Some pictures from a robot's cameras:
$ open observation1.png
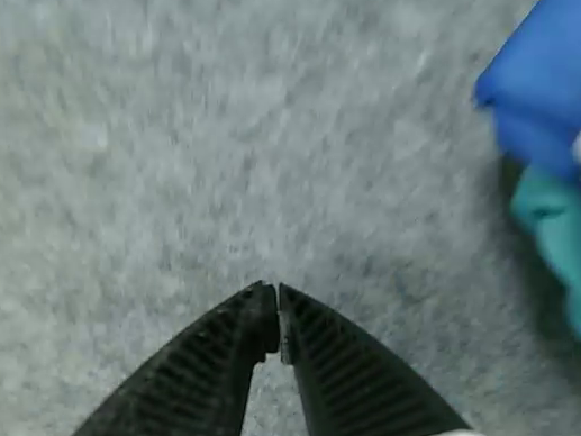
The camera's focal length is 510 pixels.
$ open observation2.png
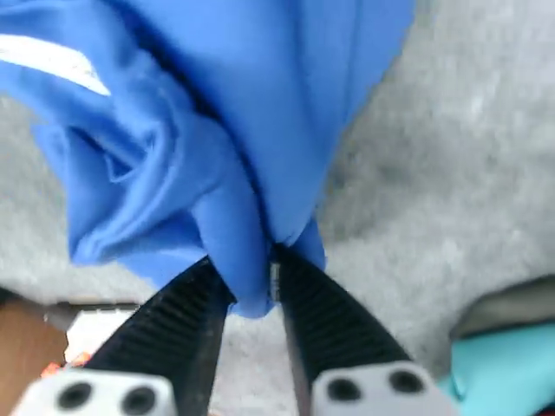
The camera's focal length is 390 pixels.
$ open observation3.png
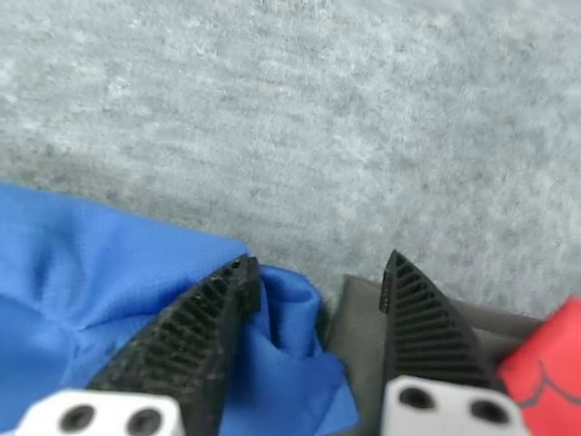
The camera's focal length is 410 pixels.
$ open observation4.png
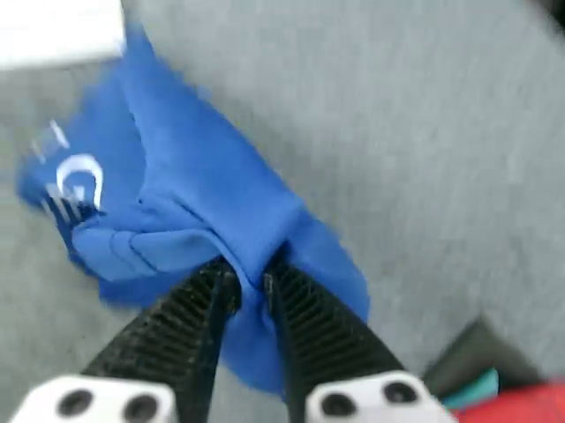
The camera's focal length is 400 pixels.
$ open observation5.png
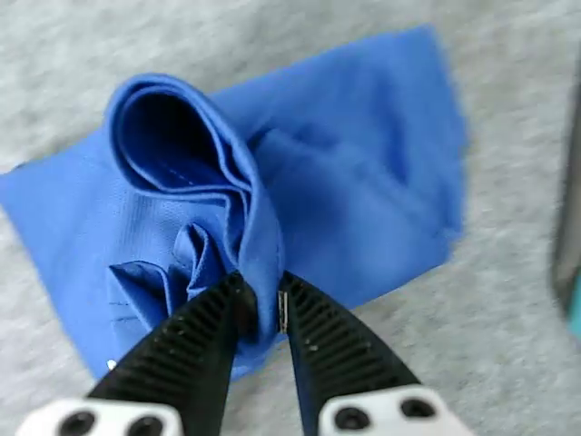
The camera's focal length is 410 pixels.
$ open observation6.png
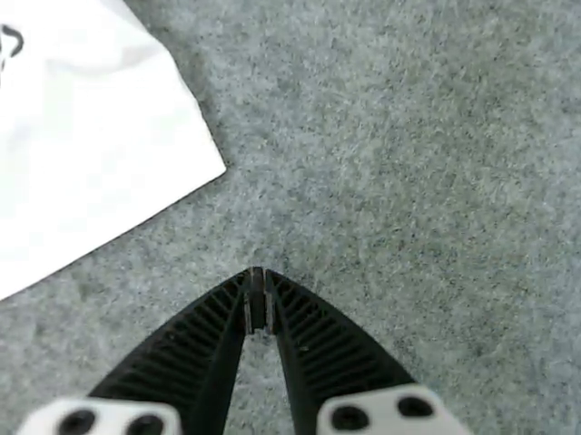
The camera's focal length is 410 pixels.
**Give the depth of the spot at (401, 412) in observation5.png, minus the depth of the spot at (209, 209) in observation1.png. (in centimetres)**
-9.5

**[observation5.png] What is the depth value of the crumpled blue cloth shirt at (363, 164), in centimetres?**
19.3

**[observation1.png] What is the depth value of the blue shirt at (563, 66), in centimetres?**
12.7

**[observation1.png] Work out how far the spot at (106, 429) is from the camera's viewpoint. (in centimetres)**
8.5

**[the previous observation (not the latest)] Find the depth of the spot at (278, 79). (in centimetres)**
18.9

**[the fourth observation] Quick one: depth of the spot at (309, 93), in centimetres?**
27.9

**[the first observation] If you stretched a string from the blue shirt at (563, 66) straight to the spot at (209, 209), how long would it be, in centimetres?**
11.0

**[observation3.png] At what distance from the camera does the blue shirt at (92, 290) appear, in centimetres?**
12.8

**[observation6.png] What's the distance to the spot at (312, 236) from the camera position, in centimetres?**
15.3

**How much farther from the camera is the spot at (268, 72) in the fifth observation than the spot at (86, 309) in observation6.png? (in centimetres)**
4.8

